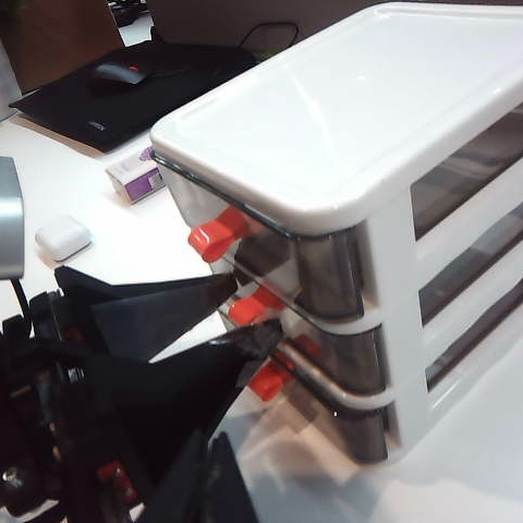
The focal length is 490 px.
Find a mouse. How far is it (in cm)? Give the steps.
Position in the image: (110, 75)
Opposite edges: (91, 76), (148, 73)
Size in the image = sqrt((148 - 91)**2 + (76 - 73)**2) = 57 px
Real size ~ 8.9 cm
Depth = focal length * real size / size in the image = 490 * 8.9 / 57 = 76.5 cm
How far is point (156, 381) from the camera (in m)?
0.18
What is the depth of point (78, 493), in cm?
15.7
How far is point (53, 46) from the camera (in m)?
0.95
